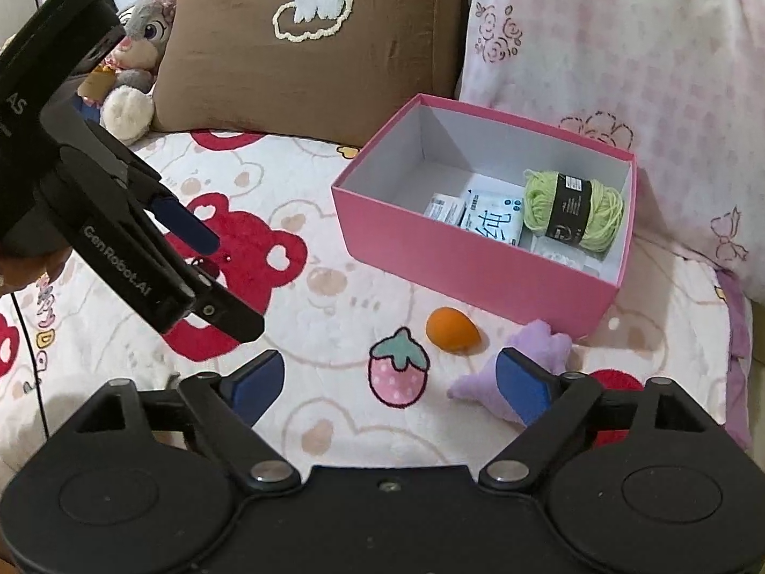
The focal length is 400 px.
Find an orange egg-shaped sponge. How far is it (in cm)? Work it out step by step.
Location: (450, 328)
Edges: (432, 312), (469, 349)
Size in the image = √((469 − 432)² + (349 − 312)²) = 52 px
Actual size ≈ 5.0 cm
Depth = focal length × actual size ÷ size in the image = 400 × 5.0 ÷ 52 = 38.5 cm
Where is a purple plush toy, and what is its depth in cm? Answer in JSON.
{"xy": [548, 349], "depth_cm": 33.5}
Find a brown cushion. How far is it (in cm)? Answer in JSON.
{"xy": [226, 73], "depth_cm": 58.5}
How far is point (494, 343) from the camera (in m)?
0.380
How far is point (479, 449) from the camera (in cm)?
31.2
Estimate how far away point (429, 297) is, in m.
0.422
